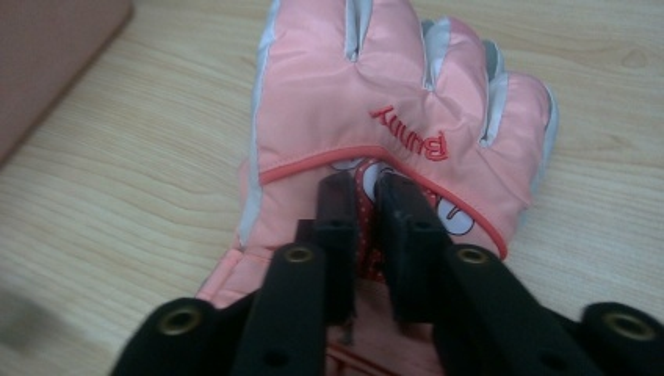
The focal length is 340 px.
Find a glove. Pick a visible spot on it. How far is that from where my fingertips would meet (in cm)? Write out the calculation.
Where the fingertips would meet: at (358, 207), depth ≈ 11.2 cm
Glove: at (386, 91), depth ≈ 11.6 cm
Ahead = object depth - fingertip depth = 11.6 - 11.2 = 0.4 cm
Right of the fingertips ≈ 1.0 cm
Down from the fingertips ≈ -3.9 cm
Straight-line distance = √(ahead² + right² + down²) = √(0.4² + 1.0² + (-3.9)²) = 4.0 cm
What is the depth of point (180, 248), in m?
0.176
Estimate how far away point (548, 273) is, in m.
0.148
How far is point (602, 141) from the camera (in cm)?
17.1
